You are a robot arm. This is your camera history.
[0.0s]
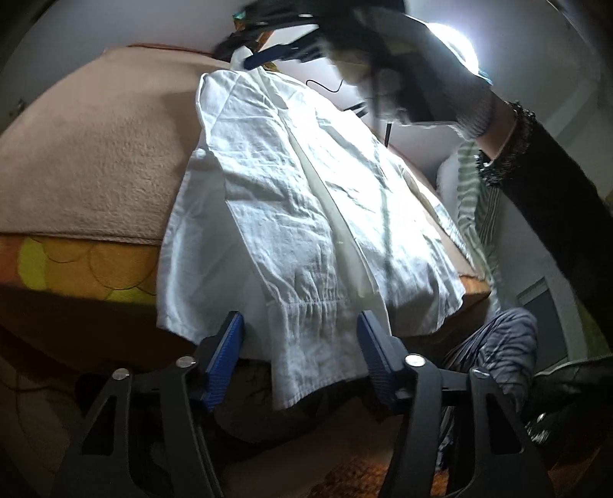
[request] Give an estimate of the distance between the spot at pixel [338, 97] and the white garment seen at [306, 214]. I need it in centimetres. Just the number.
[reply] 64.5
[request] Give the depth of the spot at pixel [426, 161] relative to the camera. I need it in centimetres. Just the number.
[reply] 89.4
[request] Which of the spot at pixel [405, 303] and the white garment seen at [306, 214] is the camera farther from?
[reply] spot at pixel [405, 303]
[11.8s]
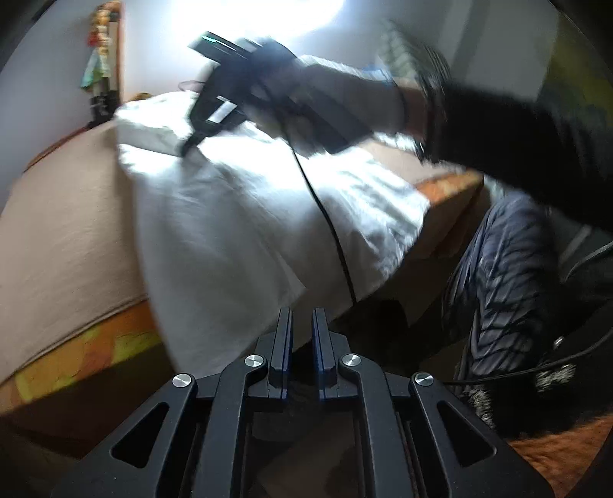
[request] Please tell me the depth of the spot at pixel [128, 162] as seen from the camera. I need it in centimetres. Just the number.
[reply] 22.2
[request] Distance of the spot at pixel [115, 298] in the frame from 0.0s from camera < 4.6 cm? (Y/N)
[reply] N
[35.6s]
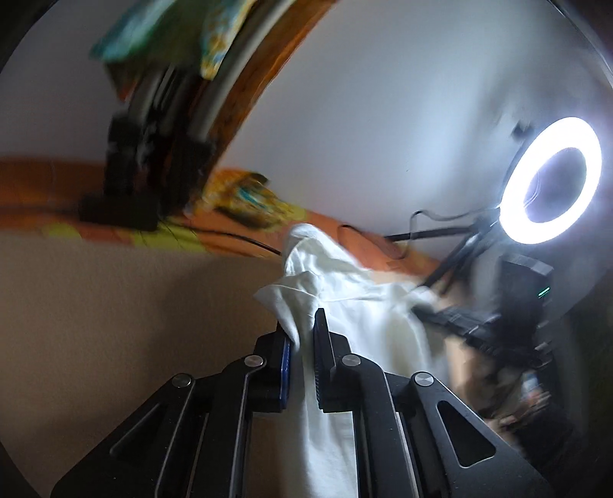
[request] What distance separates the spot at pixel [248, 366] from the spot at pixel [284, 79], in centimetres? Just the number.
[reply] 19.1
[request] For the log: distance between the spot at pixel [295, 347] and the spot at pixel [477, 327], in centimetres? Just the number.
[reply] 21.3
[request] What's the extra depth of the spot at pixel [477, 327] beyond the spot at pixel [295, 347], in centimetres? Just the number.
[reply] 8.9
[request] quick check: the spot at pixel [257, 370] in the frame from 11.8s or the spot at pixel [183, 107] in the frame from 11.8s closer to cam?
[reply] spot at pixel [257, 370] in the frame from 11.8s
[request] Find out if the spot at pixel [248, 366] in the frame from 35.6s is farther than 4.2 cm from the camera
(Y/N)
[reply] Y
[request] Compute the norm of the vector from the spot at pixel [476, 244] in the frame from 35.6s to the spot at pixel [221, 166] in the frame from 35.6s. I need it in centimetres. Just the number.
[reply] 38.3
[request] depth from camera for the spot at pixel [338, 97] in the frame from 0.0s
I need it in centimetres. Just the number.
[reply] 61.1
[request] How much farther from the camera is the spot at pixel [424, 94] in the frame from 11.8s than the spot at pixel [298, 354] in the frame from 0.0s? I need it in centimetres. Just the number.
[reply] 3.3
